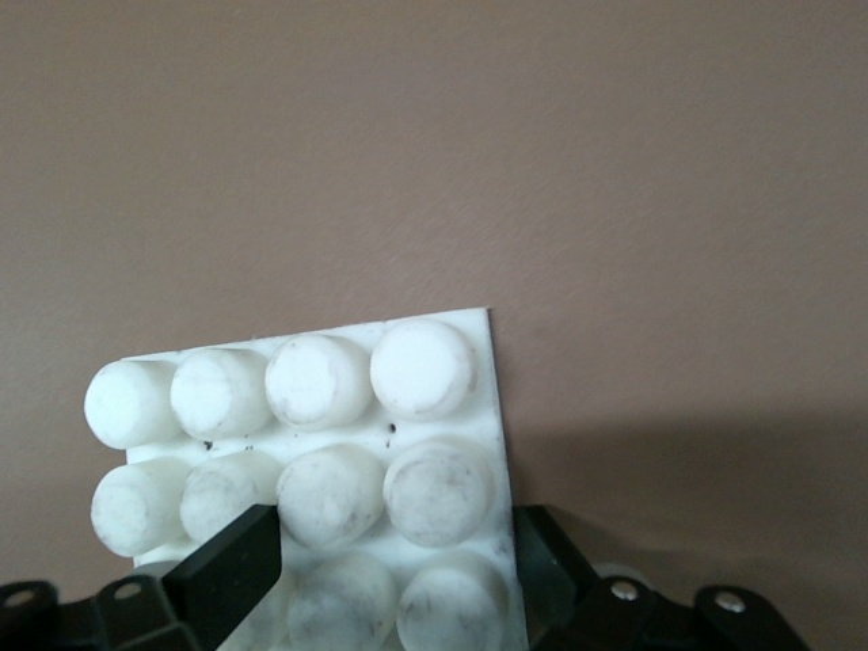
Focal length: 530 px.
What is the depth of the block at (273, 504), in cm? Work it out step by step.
Physical size ~ 12.9 cm
Opposite edges: (94, 525), (508, 478)
Apparent size = sqrt((508 - 94)**2 + (525 - 478)**2) = 417 px
Distance from the camera = focal length * physical size / apparent size = 530 * 12.9 / 417 = 16.4 cm
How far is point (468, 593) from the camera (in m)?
0.139
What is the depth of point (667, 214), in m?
0.147
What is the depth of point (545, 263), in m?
0.156
